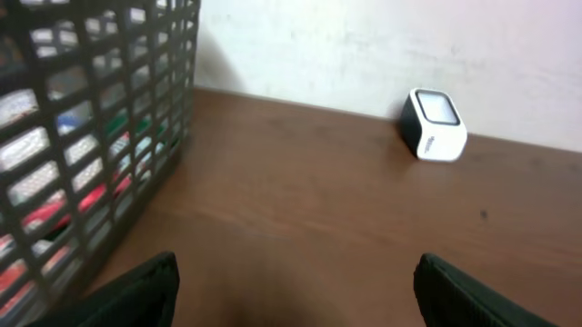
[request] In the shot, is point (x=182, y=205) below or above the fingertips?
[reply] Above
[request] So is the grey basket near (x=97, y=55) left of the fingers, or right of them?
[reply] Left
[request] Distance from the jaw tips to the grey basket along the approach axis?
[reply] 11.9 centimetres
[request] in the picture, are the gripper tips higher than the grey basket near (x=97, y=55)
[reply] No
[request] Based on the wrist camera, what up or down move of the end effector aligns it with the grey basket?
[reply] Up 5.3 centimetres
